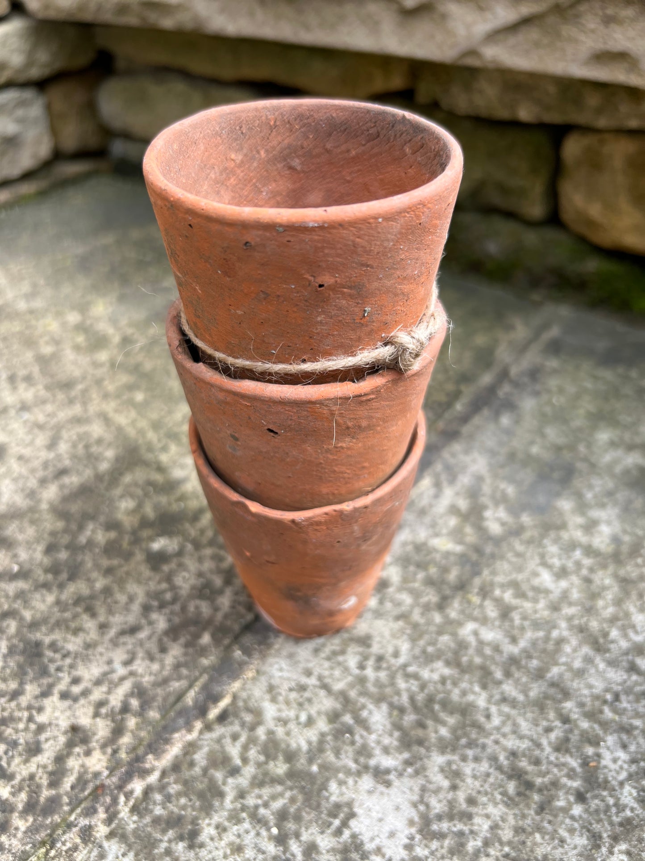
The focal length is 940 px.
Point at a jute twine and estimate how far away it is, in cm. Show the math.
Position in the image: (363, 359)
Endpoints: (200, 351), (438, 330)
Size in the image = sqrt((438 - 200)^2 + (351 - 330)^2) = 239 px
Physical size: about 7.0 cm
Distance from the camera = focal length * physical size / size in the image = 940 * 7.0 / 239 = 27.5 cm
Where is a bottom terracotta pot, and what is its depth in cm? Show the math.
Position in the image: (310, 545)
Endpoints: (230, 554), (392, 536)
Size in the image = sqrt((392 - 230)^2 + (554 - 536)^2) = 163 px
Physical size: about 5.6 cm
Distance from the camera = focal length * physical size / size in the image = 940 * 5.6 / 163 = 32.3 cm
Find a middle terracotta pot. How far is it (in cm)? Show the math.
Position in the image: (303, 429)
Endpoints: (194, 421), (411, 436)
Size in the image = sqrt((411 - 194)^2 + (436 - 421)^2) = 218 px
Physical size: about 6.7 cm
Distance from the camera = focal length * physical size / size in the image = 940 * 6.7 / 218 = 28.9 cm
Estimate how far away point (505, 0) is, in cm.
43.5
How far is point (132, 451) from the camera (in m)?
0.447
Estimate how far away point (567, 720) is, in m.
0.332
